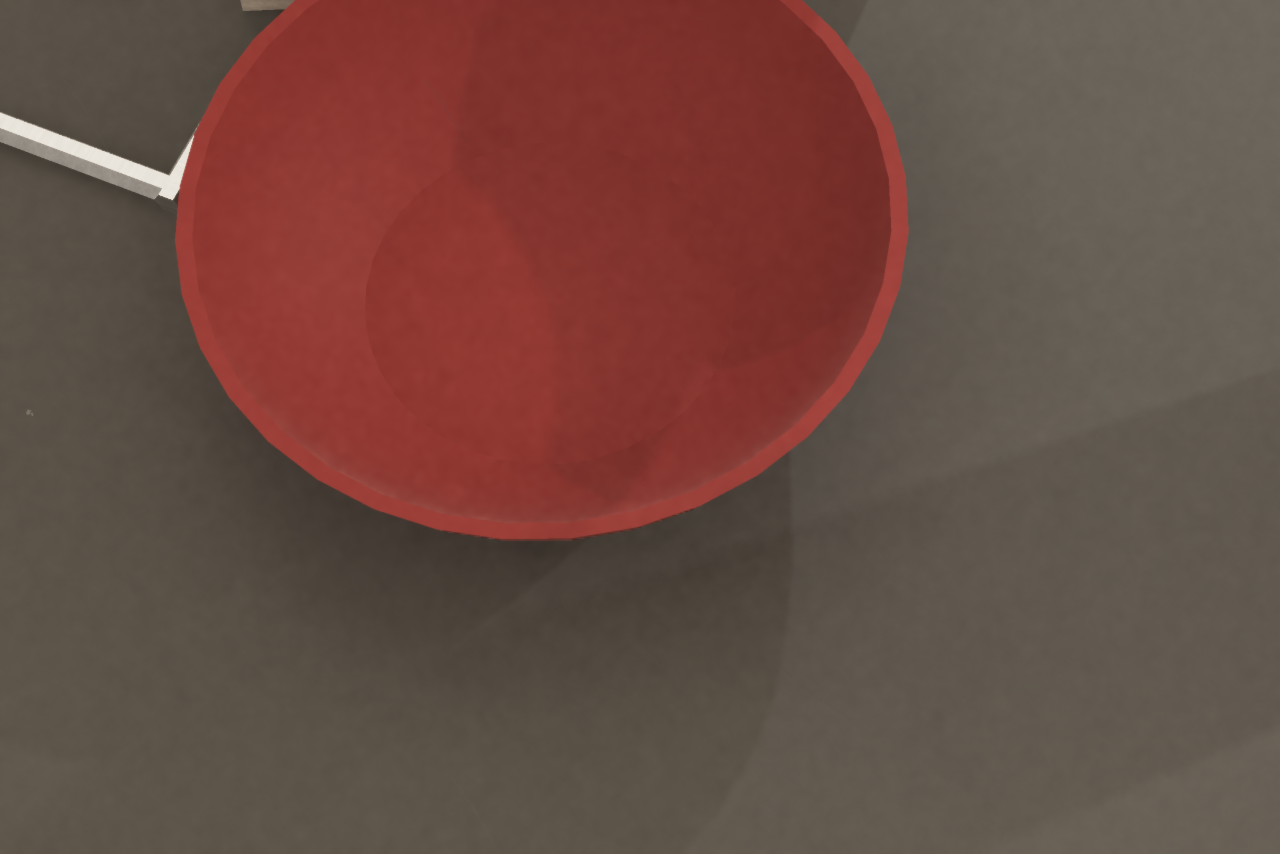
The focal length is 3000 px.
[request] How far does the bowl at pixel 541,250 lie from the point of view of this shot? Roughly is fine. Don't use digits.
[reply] twenty-two inches
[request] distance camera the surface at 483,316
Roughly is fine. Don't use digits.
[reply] twenty-two inches
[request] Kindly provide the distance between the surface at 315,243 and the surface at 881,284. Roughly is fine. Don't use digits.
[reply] four inches
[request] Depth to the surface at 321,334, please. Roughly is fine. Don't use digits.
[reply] twenty-two inches
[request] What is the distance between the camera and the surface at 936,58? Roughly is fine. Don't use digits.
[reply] twenty-three inches
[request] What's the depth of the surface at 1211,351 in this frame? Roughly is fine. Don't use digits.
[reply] twenty-two inches
